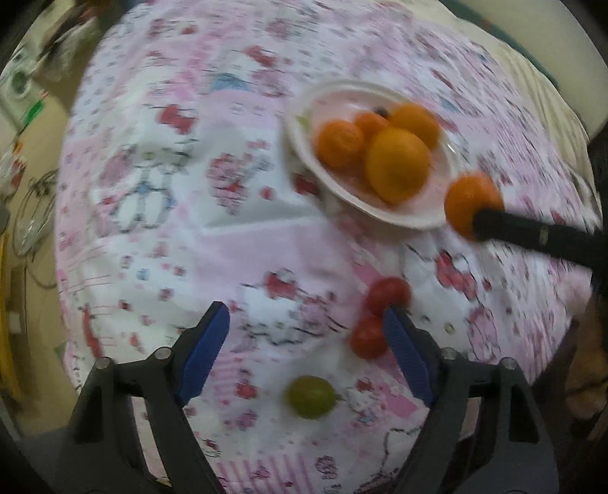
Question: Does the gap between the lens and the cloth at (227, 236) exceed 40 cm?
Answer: No.

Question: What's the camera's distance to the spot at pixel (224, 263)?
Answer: 15.5 cm.

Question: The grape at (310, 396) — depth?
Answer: 12.1 cm.

